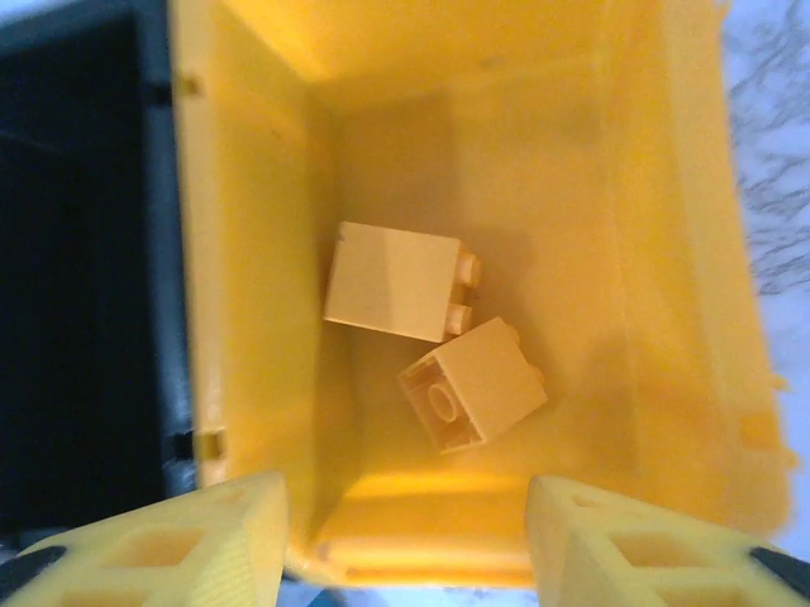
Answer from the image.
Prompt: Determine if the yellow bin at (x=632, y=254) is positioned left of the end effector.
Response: No

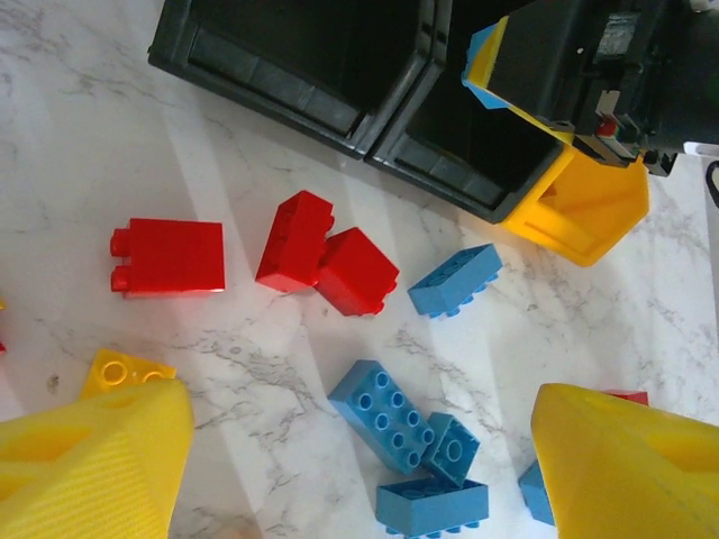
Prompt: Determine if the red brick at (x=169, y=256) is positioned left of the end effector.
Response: Yes

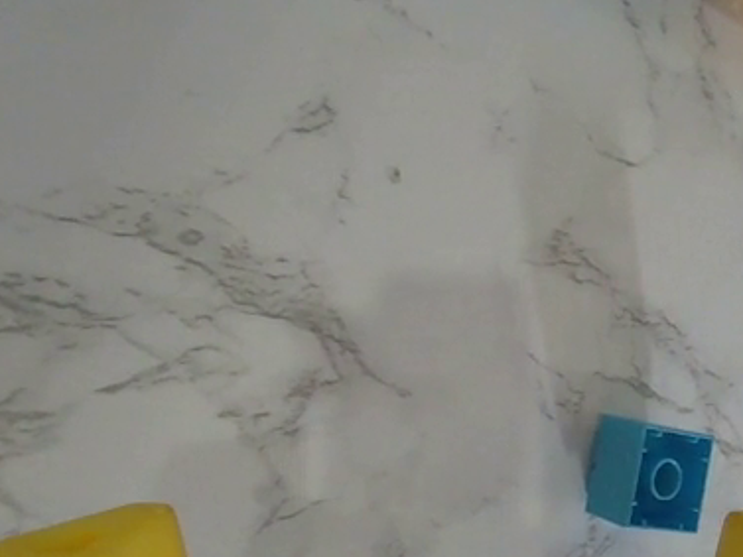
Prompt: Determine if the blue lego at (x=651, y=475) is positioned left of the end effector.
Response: No

